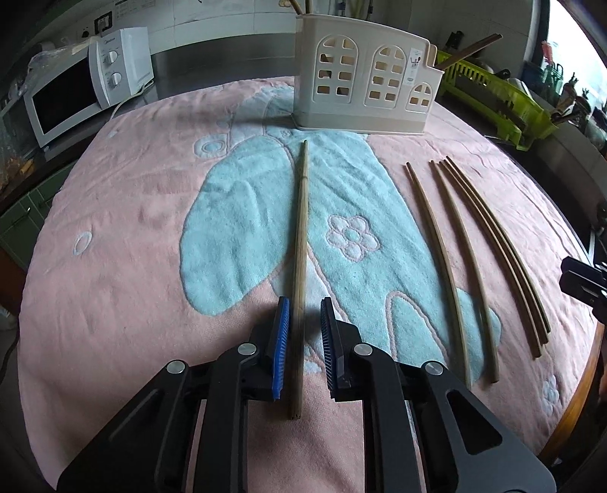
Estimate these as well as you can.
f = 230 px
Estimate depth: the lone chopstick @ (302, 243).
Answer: 6.0 inches.
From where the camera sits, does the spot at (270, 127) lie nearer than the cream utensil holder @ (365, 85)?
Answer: No.
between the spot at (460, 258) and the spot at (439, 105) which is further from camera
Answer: The spot at (439, 105).
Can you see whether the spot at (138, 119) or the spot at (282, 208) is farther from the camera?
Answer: The spot at (138, 119).
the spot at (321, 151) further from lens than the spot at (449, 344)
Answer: Yes.
